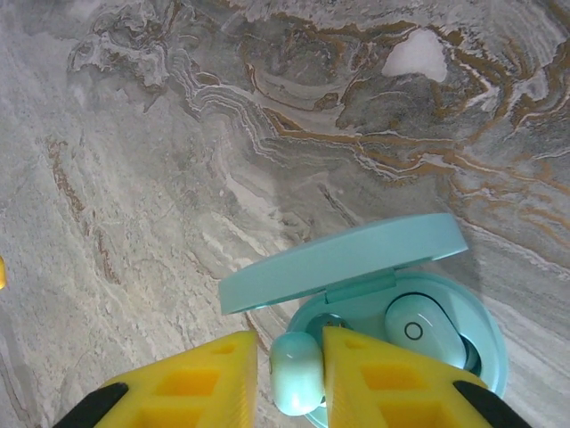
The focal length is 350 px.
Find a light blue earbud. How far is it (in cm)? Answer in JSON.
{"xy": [296, 356], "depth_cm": 8.7}
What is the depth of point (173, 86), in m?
0.175
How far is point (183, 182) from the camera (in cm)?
16.1
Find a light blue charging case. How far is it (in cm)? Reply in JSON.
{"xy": [351, 267], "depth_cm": 6.2}
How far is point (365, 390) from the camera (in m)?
0.061
